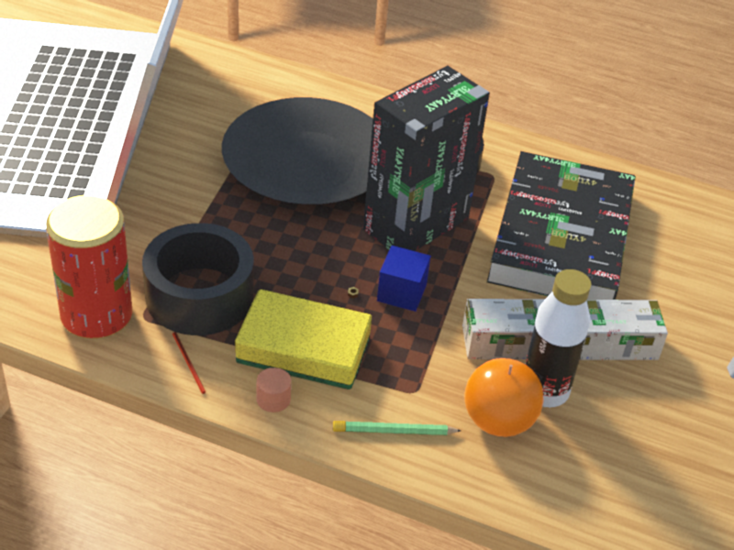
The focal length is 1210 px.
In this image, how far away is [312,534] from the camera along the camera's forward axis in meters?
2.078

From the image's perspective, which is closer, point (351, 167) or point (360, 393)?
point (360, 393)

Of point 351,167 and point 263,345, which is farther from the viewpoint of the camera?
point 351,167

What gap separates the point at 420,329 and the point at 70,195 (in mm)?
384

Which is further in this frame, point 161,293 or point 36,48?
point 36,48

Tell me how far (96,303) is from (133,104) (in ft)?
1.138

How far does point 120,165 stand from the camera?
1.122 meters

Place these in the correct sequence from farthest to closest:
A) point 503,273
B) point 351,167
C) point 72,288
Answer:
point 351,167
point 503,273
point 72,288

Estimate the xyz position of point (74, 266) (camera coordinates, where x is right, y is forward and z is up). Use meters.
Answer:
(-0.250, 1.036, 0.007)

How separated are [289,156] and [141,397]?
0.358 m

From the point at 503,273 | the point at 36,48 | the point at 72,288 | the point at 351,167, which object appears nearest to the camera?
the point at 72,288

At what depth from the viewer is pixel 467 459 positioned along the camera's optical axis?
3.397 ft

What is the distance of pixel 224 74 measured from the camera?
141.3 centimetres

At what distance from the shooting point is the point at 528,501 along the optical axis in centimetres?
100.8

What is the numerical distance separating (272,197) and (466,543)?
41.30 inches

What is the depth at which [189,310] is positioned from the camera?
109.3 centimetres

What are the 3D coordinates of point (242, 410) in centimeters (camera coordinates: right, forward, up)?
(-10.9, 105.8, -11.8)

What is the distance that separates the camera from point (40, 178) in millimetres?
1240

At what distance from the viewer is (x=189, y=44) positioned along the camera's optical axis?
57.18 inches

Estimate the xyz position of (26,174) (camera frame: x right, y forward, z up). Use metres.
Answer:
(-0.350, 1.243, 0.103)

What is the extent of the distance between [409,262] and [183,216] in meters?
0.247

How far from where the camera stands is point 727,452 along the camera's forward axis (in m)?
1.060

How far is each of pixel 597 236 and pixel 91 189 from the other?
0.515m
